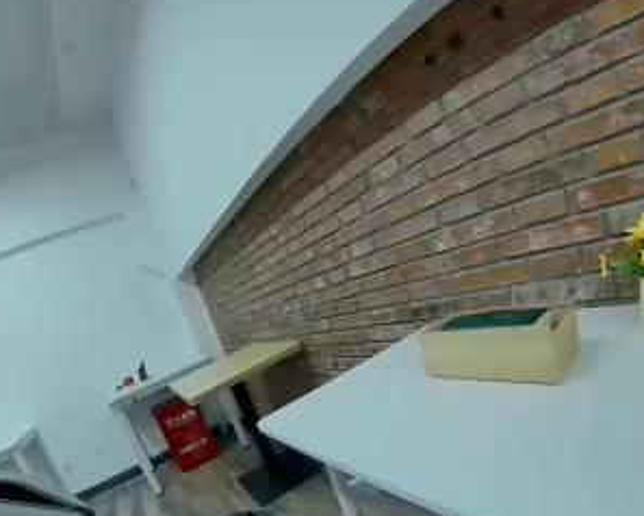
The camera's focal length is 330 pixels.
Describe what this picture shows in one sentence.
A tilted view of a room with white walls and a brick wall section, with several tables along it, the nearest one white and holding a pale yellow box.
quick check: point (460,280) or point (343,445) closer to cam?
Point (343,445)
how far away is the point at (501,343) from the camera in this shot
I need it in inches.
17.5 inches
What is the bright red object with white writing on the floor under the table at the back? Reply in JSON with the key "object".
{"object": "red box"}
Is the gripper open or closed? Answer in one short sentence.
I can't tell, because the gripper's jaws can't be clearly seen in the picture.
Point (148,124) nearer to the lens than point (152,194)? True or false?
True
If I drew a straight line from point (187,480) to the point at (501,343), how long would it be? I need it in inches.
87.0 inches
